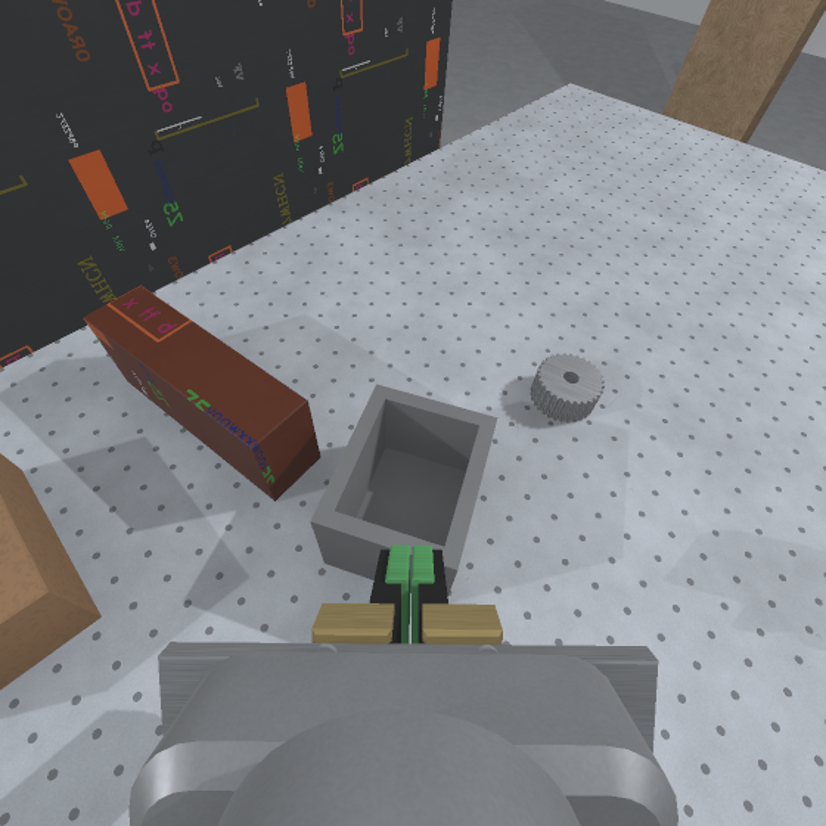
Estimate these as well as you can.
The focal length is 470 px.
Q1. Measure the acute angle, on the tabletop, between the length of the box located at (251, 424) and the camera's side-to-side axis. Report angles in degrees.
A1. 37

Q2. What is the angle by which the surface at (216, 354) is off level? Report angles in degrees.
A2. 0

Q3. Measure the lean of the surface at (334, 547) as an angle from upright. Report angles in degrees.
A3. 0

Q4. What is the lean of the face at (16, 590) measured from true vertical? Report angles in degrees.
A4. 90

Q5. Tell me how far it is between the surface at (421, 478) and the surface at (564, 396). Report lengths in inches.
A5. 4.2

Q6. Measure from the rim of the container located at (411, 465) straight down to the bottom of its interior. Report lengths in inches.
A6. 1.9

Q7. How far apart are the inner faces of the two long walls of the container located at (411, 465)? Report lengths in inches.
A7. 2.0

